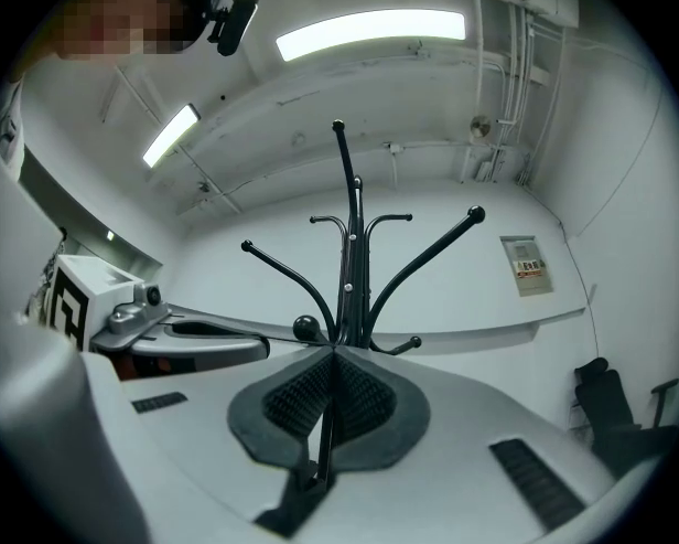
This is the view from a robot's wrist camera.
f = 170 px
> Estimate how far from the lens the black coat stand @ (348, 265) is. In m, please. Roughly is fine.
I'd say 0.3m.
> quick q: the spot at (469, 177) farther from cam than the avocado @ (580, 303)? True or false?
I don't see an avocado.
